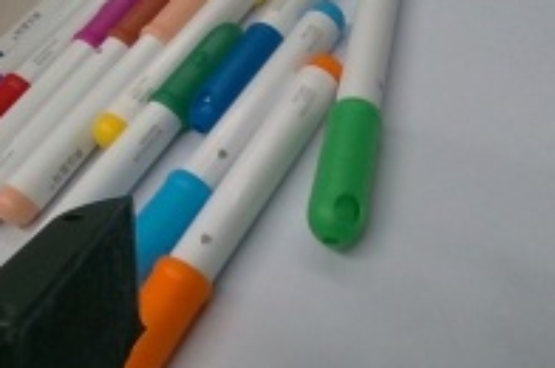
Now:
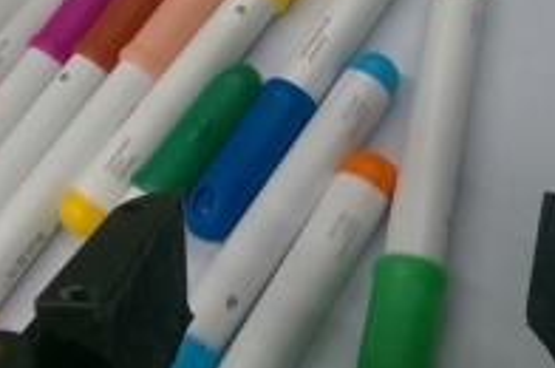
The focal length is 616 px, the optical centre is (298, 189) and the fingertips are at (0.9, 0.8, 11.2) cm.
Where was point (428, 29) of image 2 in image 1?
out of view
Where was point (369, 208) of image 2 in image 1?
[321, 83]
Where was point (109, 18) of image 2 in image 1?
[132, 13]
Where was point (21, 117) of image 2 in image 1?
[66, 79]
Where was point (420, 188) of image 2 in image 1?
[359, 67]
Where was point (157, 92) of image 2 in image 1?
[166, 50]
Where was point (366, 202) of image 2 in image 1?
[319, 79]
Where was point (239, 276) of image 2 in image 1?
[228, 137]
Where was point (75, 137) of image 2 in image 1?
[106, 83]
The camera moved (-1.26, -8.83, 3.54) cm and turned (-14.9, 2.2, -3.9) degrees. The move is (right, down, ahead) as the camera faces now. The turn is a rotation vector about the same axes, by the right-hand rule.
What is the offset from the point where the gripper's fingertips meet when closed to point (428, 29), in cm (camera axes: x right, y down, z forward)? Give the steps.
Match in image 1: out of view, so can't triangulate
Estimated depth ≈ 17.0 cm
Right of the camera = (x - centre x) × depth / focal length = (428 - 298) × 17.0 / 616 = 3.6 cm
Down from the camera = (y - centre y) × depth / focal length = (29 - 189) × 17.0 / 616 = -4.4 cm
Offset = (right, down, depth) - fingertips = (3.6, -4.4, 17.0) - (0.9, 0.8, 11.2) = (2.7, -5.2, 5.8) cm
If I closed now, would that point be between the fingertips? no
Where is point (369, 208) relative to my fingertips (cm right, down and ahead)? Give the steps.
Match in image 1: (321, 83)
Lens distortion: small
With the camera's turn undone = (321, 83) rotated by (14.9, -2.2, 3.9) degrees = (312, -92)
Shift in y = -92 - 208 = -300 px
Pixels from centre = -92 - 189 = -281 px
Depth = (focal length × move down - pixels from centre × move ahead) / shift = (616 × (-8.83) - (-281) × 3.54) / (-300) = (-5439.28 - (-994.74)) / (-300) = -4444.54 / (-300) = 14.8 cm
Right of the camera = (x - centre x) × depth / focal length = (369 - 298) × 14.8 / 616 = 1.7 cm
Down from the camera = (y - centre y) × depth / focal length = (208 - 189) × 14.8 / 616 = 0.5 cm
Offset = (right, down, depth) - fingertips = (1.7, 0.5, 14.8) - (0.9, 0.8, 11.2) = (0.8, -0.3, 3.6) cm
If I closed now, would that point be between the fingertips? no
